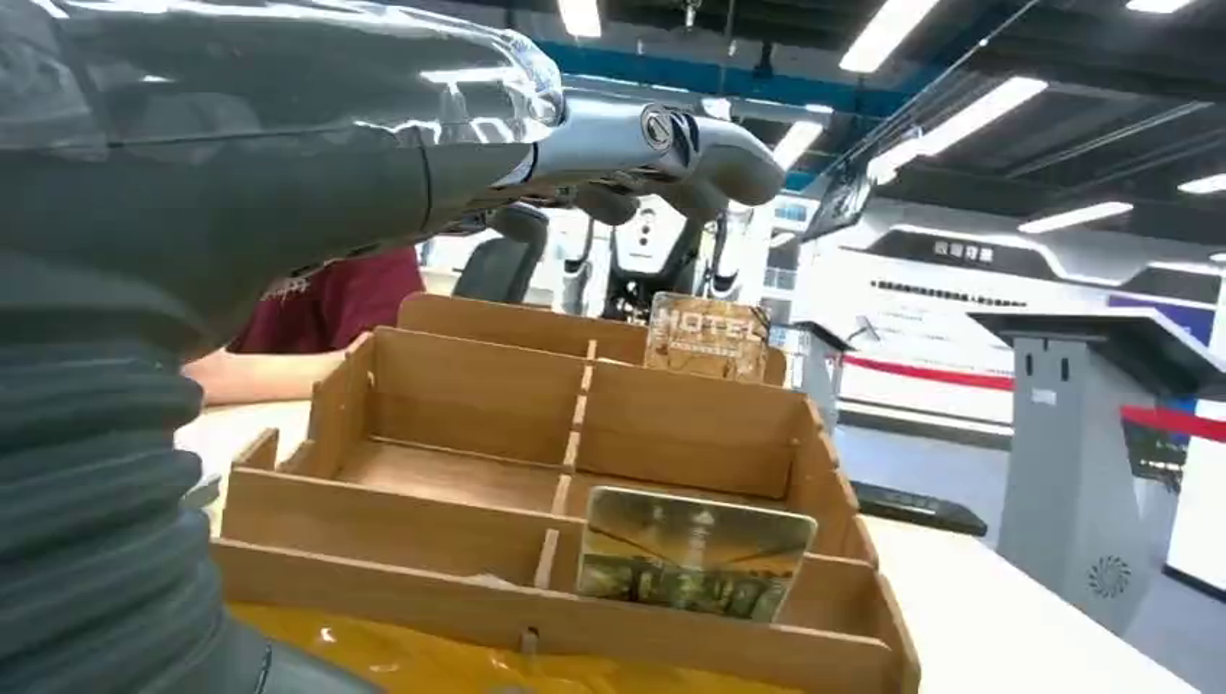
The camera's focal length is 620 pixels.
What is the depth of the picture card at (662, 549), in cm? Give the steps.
Real size ≈ 4.5 cm
Edge pixels: (583, 538), (795, 569)
Size in pixels = sqrt((795 - 583)^2 + (569 - 538)^2) = 214 px
Depth = focal length * real size / size in pixels = 620 * 4.5 / 214 = 13.0 cm
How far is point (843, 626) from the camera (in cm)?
15.6
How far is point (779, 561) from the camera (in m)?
0.129
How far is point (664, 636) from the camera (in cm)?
13.5
